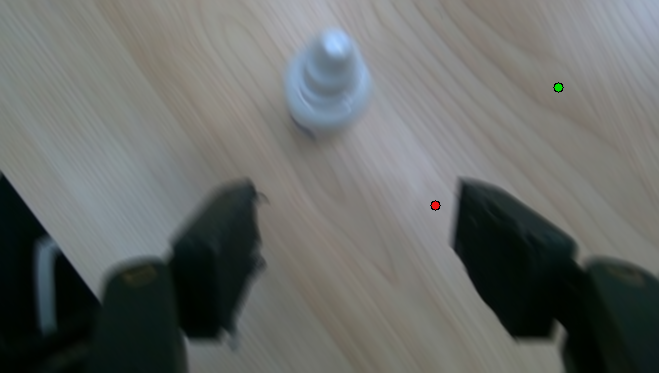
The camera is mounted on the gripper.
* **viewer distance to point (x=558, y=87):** 17.1 cm
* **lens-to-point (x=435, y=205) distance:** 16.9 cm
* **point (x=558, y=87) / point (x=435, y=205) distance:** 8.8 cm
